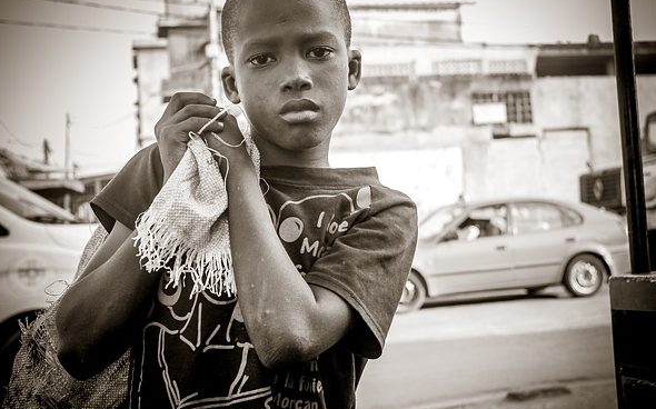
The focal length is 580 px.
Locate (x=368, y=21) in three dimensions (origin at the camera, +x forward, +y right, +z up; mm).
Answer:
(21719, 1525, 6873)

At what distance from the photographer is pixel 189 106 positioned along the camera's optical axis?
1108 millimetres

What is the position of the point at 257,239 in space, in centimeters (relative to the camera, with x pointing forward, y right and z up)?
(99, -12, -6)

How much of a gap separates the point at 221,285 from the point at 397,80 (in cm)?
1836

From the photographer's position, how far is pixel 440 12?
22909mm

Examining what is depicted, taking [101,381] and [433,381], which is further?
[433,381]

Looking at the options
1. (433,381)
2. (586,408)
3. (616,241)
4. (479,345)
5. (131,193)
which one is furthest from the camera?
(616,241)

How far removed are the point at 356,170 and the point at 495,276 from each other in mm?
7174

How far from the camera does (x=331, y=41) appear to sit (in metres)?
1.16

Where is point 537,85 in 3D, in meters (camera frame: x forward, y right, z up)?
(19.86, 7.22, 4.11)

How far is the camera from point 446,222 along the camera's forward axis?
329 inches

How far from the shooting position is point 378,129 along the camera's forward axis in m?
18.8

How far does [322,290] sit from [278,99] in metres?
0.38

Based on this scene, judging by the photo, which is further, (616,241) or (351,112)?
(351,112)

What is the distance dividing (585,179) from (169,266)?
45.5 ft

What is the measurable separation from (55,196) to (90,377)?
727cm

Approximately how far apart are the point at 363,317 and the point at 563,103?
67.9ft

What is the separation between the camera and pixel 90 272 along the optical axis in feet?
3.70

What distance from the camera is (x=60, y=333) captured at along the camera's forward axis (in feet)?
3.57

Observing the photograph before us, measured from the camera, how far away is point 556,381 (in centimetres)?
416

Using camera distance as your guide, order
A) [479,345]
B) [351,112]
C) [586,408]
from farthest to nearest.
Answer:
[351,112] > [479,345] > [586,408]

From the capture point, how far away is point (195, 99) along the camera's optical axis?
44.3 inches

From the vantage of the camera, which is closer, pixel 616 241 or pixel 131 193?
pixel 131 193
